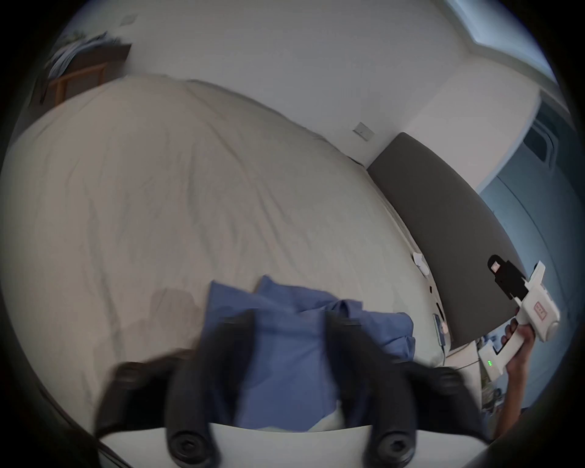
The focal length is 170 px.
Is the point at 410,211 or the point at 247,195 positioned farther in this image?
the point at 410,211

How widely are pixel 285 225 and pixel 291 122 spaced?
1030 millimetres

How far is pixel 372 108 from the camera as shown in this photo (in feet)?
3.283

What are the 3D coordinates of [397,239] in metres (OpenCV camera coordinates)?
(0.495, 0.021, 0.723)

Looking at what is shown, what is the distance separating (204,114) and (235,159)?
11.85 inches

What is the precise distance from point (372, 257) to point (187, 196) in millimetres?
484

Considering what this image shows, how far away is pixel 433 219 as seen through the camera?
789 mm

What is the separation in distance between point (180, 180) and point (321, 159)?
2.220ft

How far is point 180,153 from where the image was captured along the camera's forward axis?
0.292 metres

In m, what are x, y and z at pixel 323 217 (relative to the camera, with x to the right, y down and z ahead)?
(0.080, -0.047, 0.442)

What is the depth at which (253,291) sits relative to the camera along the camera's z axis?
8.68 inches

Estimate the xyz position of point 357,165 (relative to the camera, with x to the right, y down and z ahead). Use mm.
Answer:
(530, -573, 1294)

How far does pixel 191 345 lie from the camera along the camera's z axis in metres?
0.137

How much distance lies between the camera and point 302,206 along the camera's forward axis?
1.358ft

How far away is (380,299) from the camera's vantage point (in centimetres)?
37.7

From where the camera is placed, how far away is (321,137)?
118.0 cm

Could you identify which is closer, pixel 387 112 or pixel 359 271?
pixel 359 271

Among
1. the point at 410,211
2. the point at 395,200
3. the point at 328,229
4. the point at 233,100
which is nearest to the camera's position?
the point at 328,229

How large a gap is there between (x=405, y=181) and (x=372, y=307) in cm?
105.7

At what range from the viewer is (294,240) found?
12.82 inches

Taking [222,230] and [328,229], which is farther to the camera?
[328,229]

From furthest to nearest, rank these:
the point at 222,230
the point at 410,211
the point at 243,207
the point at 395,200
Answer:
1. the point at 395,200
2. the point at 410,211
3. the point at 243,207
4. the point at 222,230

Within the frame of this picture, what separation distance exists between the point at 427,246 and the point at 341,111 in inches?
42.88
